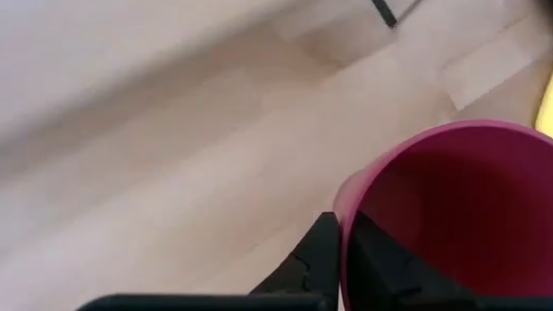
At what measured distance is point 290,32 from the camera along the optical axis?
325 mm

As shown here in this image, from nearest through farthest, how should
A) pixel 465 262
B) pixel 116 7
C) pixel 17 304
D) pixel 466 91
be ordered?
pixel 465 262, pixel 17 304, pixel 116 7, pixel 466 91

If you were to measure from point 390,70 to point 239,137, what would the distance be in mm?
167

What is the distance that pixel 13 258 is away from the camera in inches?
10.07

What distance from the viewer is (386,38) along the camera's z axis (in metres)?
0.344

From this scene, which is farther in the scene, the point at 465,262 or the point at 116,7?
the point at 116,7

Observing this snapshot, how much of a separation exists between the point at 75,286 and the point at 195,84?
0.184 m

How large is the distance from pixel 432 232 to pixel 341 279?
0.288 ft

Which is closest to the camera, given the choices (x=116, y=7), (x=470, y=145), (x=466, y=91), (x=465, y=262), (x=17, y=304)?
(x=470, y=145)

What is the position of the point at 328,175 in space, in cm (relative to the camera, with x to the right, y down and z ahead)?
(4.8, 1.8, 30.8)

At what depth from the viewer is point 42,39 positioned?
28.5cm

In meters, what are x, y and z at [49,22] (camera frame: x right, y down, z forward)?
(-0.183, -0.107, 0.288)

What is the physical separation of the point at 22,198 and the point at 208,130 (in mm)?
146

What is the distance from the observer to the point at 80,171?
0.896ft

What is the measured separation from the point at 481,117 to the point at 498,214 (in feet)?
0.874

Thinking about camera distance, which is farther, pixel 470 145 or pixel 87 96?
pixel 87 96

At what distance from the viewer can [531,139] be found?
9.7cm

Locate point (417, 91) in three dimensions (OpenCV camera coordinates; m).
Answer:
(0.144, -0.065, 0.340)

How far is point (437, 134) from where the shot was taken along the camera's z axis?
10.1 centimetres

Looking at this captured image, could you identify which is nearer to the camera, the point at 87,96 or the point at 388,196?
the point at 388,196

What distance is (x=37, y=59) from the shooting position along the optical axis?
28.2cm

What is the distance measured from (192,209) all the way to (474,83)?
318mm

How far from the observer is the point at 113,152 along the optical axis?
28.0 centimetres
